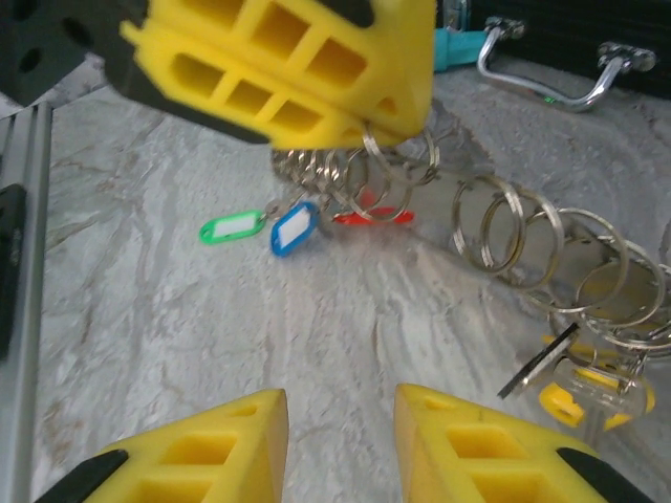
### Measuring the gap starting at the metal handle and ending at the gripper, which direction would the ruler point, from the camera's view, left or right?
left

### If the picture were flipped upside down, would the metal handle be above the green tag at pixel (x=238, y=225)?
no

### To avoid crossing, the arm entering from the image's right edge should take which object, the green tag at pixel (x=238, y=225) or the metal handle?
the metal handle

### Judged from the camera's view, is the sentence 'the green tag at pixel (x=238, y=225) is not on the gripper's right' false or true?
true

